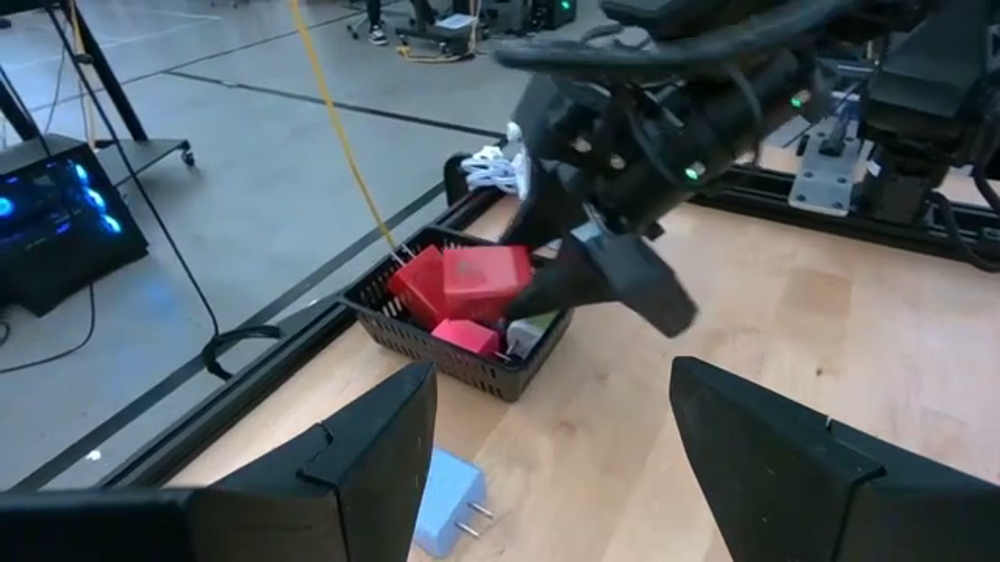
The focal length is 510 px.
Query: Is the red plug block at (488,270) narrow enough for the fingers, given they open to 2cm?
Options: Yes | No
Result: No
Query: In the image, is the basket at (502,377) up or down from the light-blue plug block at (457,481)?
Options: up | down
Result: up
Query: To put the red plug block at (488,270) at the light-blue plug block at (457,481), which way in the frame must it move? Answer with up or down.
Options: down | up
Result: down
